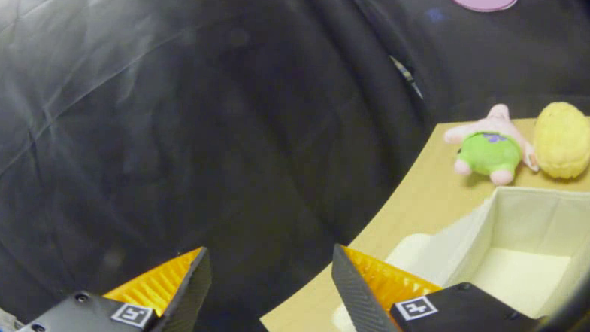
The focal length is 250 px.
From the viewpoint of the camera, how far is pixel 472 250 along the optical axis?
1.087 ft

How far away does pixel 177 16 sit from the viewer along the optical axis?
1.455 ft

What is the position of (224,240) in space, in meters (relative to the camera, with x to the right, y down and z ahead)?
(-0.149, 0.187, 0.497)

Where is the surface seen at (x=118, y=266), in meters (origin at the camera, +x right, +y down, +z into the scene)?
(-0.373, 0.260, 0.390)

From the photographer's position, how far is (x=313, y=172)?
60.1cm

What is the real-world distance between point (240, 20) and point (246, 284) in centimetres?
75.7

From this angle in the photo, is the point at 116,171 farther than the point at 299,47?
No

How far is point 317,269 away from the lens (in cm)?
61.1

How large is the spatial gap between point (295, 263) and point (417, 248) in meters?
0.300

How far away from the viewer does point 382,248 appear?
1.657 ft

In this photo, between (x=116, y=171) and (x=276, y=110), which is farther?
(x=276, y=110)

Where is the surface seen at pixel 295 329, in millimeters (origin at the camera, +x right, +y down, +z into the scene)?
(11, 426, 444)

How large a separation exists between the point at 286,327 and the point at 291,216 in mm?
320

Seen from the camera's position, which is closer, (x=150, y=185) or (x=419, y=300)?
(x=419, y=300)

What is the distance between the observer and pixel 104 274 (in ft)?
1.218

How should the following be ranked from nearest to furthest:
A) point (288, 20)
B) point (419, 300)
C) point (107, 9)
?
point (419, 300)
point (107, 9)
point (288, 20)

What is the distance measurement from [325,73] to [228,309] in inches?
29.67

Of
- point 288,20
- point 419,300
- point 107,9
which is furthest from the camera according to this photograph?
point 288,20

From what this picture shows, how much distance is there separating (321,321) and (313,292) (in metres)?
0.102

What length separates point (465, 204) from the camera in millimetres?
415

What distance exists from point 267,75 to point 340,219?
46.1cm

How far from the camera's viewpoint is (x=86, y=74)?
14.03 inches

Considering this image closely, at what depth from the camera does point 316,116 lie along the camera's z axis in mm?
609
